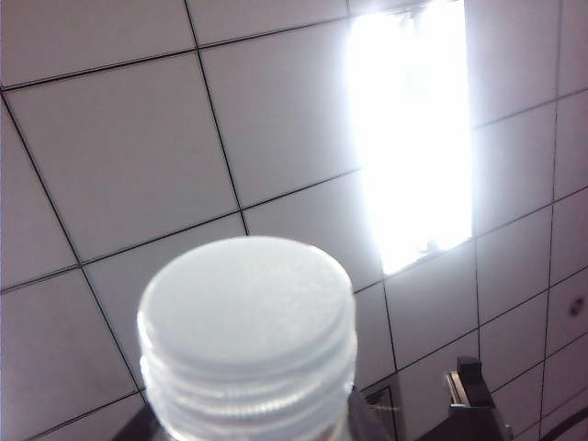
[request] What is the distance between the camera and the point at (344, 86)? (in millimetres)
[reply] 1648 mm
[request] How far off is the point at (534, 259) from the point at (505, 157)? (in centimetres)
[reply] 68.6 cm
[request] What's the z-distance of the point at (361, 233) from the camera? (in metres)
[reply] 1.883 m
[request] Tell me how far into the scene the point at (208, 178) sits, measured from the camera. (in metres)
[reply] 1.531 m
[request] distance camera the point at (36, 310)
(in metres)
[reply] 1.426 m
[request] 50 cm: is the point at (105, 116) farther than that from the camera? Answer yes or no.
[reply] yes
